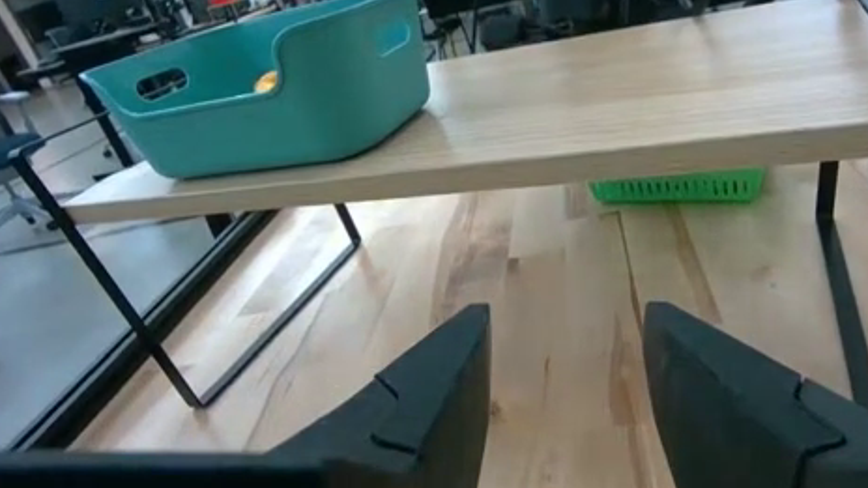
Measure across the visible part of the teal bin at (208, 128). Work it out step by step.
True span: about 14.7 cm
Edges: (126, 130), (424, 57)
Span in pixels = sqrt((424 - 126)^2 + (130 - 57)^2) = 307 px
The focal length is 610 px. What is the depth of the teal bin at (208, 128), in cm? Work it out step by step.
Distance from the camera = focal length * true span / span in pixels = 610 * 14.7 / 307 = 29.2 cm
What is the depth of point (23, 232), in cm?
331.6
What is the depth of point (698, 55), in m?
0.283
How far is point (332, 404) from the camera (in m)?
0.351
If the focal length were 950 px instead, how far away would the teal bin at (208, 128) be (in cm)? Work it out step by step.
Distance from the camera = focal length * true span / span in pixels = 950 * 14.7 / 307 = 45.5 cm
